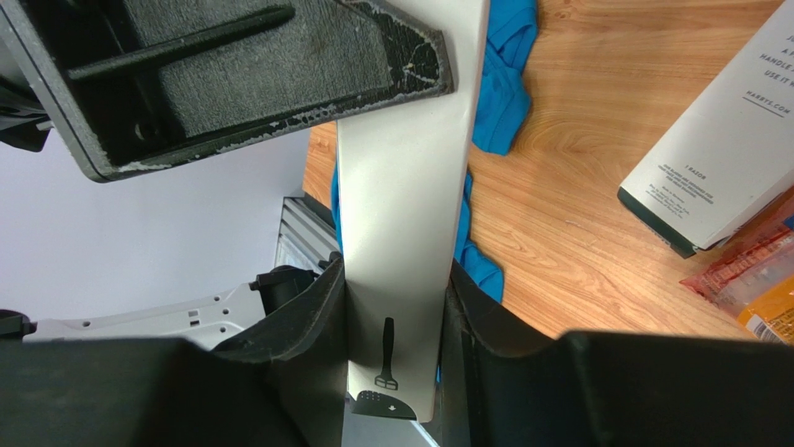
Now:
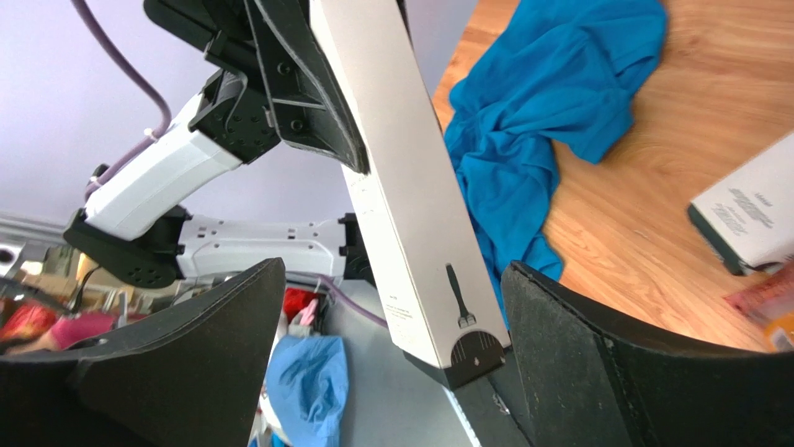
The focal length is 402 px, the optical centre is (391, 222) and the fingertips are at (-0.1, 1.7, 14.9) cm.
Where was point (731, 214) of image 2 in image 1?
[667, 194]
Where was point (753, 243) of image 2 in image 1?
[699, 222]
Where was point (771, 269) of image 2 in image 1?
[722, 243]
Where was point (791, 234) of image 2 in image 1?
[735, 207]
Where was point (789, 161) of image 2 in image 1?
[707, 124]
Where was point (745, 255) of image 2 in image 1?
[694, 238]
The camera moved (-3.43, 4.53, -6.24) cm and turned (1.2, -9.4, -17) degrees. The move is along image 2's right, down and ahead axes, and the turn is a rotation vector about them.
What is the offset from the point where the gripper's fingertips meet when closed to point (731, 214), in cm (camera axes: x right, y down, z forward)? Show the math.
In image 1: (667, 194)
Lens distortion: small
Without the rotation = (667, 194) rotated by (-1.2, 9.4, 17) degrees = (771, 303)
Shift in y = 303 − 214 = 89 px
Pixels from centre = 303 − 222 = 81 px
Depth = (focal length × move down − pixels from centre × move ahead) ÷ shift = (402 × 4.53 − 81 × (-6.24)) ÷ 89 = (1821.06 − (-505.44)) ÷ 89 = 2326.5 ÷ 89 = 26.1 cm
Right of the camera ≈ 22.4 cm
Down from the camera ≈ -0.5 cm
Offset = (right, down, depth) − fingertips = (22.4, -0.5, 26.1) − (-0.1, 1.7, 14.9) = (22.5, -2.2, 11.2) cm
Would the fingertips close on that exact spot? no
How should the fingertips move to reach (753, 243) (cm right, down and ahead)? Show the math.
In image 1: (699, 222)
Lens distortion: small
Without the rotation = (699, 222) rotated by (-1.2, 9.4, 17) degrees = (802, 346)
Shift in y = 346 − 243 = 103 px
Pixels from centre = 346 − 222 = 124 px
Depth = (focal length × move down − pixels from centre × move ahead) ÷ shift = (402 × 4.53 − 124 × (-6.24)) ÷ 103 = (1821.06 − (-773.76)) ÷ 103 = 2594.82 ÷ 103 = 25.2 cm
Right of the camera ≈ 23.1 cm
Down from the camera ≈ 1.3 cm
Offset = (right, down, depth) − fingertips = (23.1, 1.3, 25.2) − (-0.1, 1.7, 14.9) = (23.2, -0.4, 10.3) cm
Would the fingertips close on that exact spot? no
